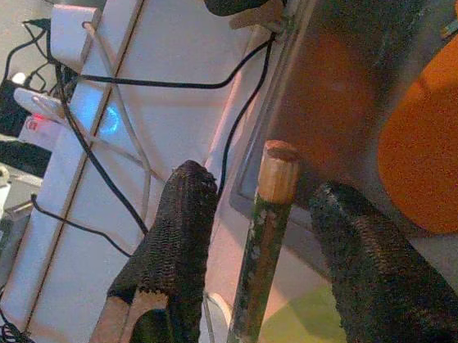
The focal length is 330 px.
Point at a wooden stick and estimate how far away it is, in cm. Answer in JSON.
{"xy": [280, 161], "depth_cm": 8.6}
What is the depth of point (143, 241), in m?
0.070
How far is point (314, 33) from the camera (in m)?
0.446
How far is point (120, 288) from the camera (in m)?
0.062
